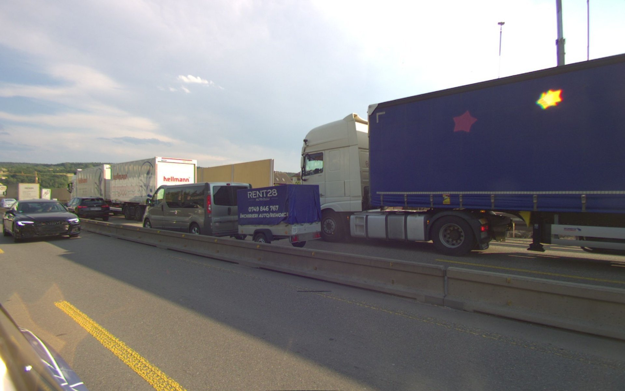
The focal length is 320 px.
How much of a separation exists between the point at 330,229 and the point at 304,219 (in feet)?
2.56

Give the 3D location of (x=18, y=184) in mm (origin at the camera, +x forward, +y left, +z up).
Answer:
(51170, 45647, 1486)

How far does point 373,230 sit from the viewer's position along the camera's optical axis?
9.50 metres

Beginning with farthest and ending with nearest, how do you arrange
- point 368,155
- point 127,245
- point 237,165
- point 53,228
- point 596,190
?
point 237,165, point 53,228, point 127,245, point 368,155, point 596,190

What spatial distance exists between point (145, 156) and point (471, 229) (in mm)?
17967

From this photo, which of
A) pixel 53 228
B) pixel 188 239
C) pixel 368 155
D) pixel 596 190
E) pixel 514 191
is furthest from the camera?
pixel 53 228

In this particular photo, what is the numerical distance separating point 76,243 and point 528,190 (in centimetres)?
1319

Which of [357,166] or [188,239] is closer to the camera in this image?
[188,239]

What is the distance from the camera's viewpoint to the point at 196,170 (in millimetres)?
20052

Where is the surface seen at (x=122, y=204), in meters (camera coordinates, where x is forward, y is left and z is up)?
(21.97, 12.50, -0.65)

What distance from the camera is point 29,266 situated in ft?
23.5

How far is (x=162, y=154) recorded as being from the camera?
18375 millimetres

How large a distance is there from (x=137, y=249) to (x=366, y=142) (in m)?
7.34

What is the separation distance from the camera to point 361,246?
9483 mm

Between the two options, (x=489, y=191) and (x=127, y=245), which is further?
(x=127, y=245)

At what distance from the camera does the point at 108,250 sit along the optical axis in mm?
9325

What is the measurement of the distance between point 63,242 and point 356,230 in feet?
32.5

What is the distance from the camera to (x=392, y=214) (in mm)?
9096

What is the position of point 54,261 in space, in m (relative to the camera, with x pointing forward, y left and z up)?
(7.65, 5.95, -1.54)

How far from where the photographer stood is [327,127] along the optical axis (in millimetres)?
10479

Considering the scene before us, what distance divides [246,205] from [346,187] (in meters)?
3.06

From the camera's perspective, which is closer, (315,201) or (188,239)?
(315,201)

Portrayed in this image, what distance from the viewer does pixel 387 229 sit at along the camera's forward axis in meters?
9.02
